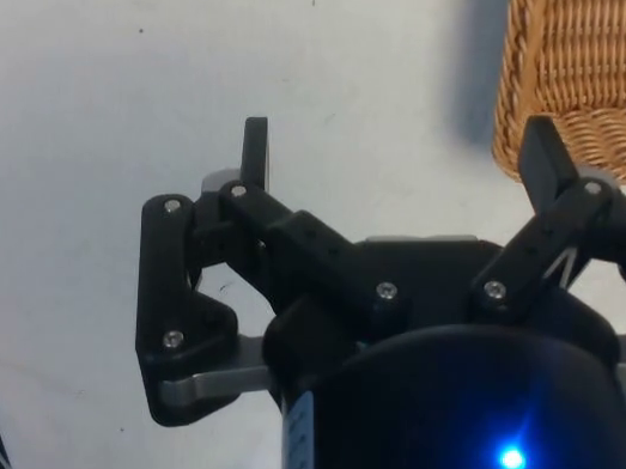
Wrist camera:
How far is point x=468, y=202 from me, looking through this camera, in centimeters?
54.6
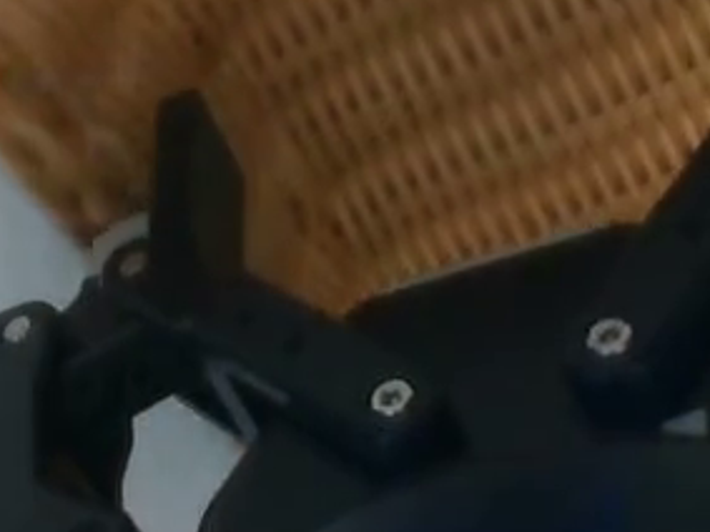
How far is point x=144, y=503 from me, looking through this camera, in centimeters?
42.0
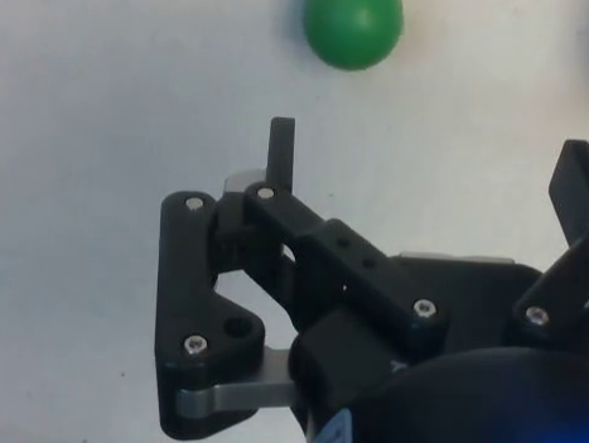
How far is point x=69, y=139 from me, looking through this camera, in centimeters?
40.2
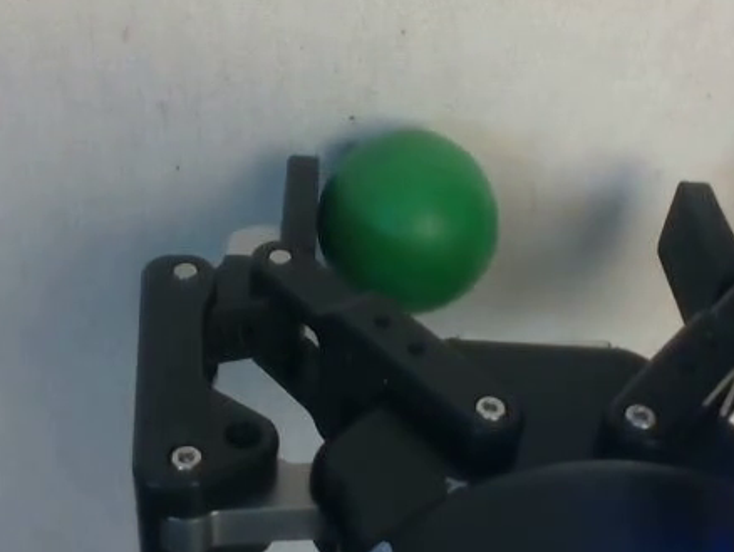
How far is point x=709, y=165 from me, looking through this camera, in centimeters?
26.3
